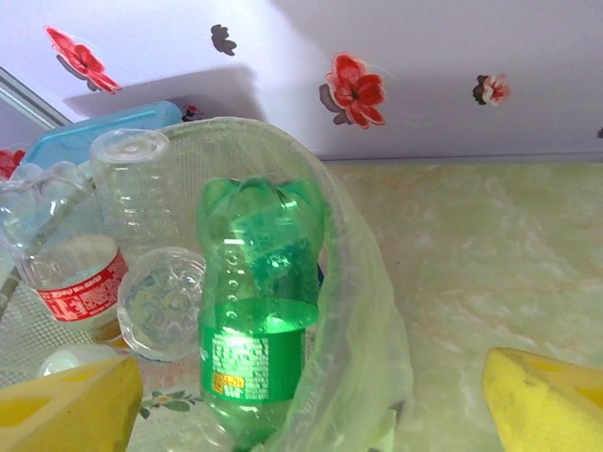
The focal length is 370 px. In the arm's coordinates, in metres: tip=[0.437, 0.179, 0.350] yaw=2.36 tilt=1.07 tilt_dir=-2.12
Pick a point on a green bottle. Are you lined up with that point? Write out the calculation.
Green bottle: pixel (260, 228)
Spot straight below the gripper: (447, 442)
Offset right in the image: about -0.034 m
Offset up in the image: about 0.069 m
Image right, in the arm's axes = (cos(yaw), sin(yaw)) = (cos(2.36), sin(2.36)) = (-0.710, 0.704)
Image up, in the arm's axes = (-sin(yaw), cos(yaw)) = (-0.704, -0.710)
Move = offset right * image right + offset up * image up = -0.034 * (-0.710, 0.704) + 0.069 * (-0.704, -0.710) = (-0.024, -0.073) m
Target = tip + move = (0.437, 0.179) + (-0.024, -0.073) = (0.413, 0.106) m
Distance to move = sqrt((-0.024)^2 + (-0.073)^2) = 0.077 m
Lined up (within 0.02 m)? 0.077 >= 0.02, so no
